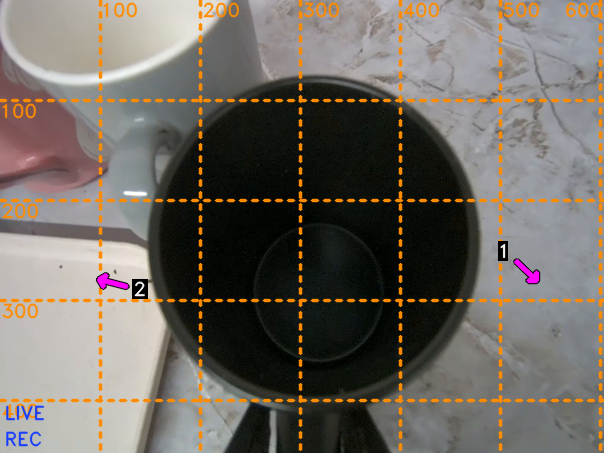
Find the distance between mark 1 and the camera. 0.153 metres.
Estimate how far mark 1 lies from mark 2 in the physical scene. 0.240 metres.
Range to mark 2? 0.169 metres.
